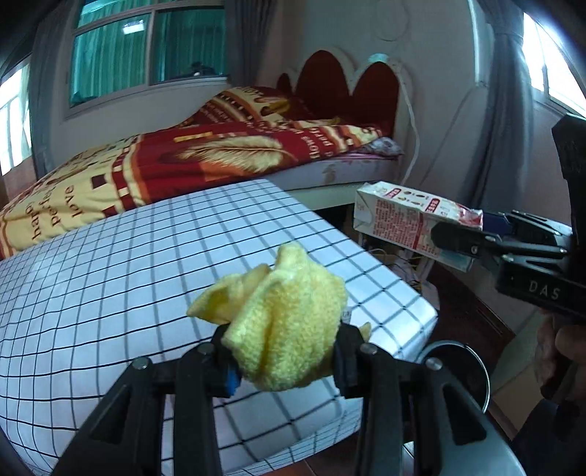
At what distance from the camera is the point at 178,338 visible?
0.692ft

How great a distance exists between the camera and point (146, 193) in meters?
0.482

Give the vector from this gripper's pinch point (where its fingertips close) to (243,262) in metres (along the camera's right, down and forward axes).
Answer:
(-0.062, -0.016, 0.187)

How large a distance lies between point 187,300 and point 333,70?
1.491 meters

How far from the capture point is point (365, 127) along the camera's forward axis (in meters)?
0.826

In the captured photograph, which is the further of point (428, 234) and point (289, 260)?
point (428, 234)

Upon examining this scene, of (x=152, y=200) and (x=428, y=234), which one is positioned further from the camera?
(x=152, y=200)

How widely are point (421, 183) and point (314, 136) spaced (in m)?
0.585

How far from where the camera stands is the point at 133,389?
4.9cm

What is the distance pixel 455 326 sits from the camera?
699 millimetres

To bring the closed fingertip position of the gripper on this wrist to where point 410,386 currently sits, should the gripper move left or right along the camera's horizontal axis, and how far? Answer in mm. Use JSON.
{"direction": "right", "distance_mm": 45}

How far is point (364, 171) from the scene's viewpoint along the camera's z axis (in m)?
0.848

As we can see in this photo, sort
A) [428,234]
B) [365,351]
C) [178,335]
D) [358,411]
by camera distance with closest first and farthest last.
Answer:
[365,351], [428,234], [178,335], [358,411]

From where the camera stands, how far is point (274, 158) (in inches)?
24.59

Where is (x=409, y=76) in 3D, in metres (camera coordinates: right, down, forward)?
(0.582, -0.822, 0.697)

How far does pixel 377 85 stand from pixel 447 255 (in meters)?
1.149

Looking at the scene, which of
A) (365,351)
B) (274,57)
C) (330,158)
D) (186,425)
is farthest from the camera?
(274,57)

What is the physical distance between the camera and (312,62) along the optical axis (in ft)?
3.838

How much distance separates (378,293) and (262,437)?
215 mm

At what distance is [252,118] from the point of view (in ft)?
3.988

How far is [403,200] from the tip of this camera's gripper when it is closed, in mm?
118

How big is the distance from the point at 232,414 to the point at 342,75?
1.518 meters

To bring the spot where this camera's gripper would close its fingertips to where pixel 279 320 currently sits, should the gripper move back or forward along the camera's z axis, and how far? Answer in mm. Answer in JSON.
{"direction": "back", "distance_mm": 51}

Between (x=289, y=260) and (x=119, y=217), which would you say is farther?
(x=119, y=217)

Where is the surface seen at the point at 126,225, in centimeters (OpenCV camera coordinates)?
(-35.4, -5.4, 40.1)

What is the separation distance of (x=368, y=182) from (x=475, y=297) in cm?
73.6

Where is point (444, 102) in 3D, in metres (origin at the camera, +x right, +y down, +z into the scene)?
(0.685, -0.640, 0.626)
